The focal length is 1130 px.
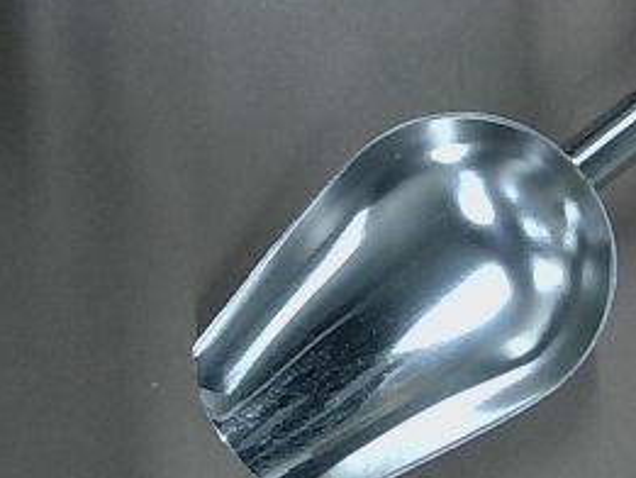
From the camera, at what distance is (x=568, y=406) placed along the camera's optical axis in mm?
390

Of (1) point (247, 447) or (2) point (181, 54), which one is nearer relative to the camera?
(1) point (247, 447)

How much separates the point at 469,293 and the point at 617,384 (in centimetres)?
6.7

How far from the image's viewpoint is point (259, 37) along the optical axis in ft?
1.33

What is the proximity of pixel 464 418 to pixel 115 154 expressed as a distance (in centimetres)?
15.3

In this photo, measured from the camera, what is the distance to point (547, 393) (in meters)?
0.39

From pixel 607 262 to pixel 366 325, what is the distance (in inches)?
3.12

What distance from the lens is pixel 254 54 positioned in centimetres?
40.6

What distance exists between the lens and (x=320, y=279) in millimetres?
370

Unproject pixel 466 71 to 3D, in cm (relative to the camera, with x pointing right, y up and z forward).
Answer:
(5.3, 5.9, 40.6)

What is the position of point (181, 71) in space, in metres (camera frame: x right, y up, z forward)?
(-0.048, 0.059, 0.405)

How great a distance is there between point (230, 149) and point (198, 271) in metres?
0.04

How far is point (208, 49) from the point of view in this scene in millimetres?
406

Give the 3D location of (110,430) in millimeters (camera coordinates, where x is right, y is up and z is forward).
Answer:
(-72, -67, 388)

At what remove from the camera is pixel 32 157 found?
401mm

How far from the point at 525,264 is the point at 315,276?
6.9 centimetres

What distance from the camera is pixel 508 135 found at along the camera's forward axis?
356 mm

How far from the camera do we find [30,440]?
38.8 cm

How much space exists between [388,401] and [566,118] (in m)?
0.12
